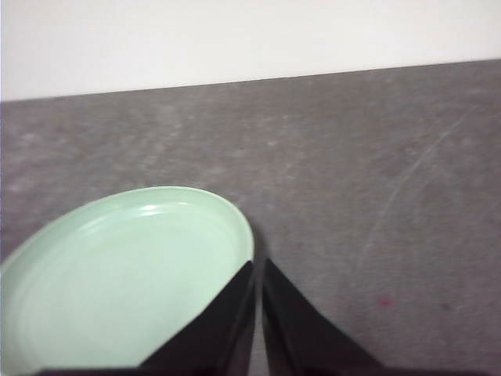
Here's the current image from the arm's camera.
Q: Determine the displacement, expressed in the gripper frame, that brings the fingertips to the green plate at pixel (126, 273).
A: My fingers reach the green plate at pixel (126, 273) once I move 11 centimeters to the left, 10 centimeters down and 14 centimeters forward.
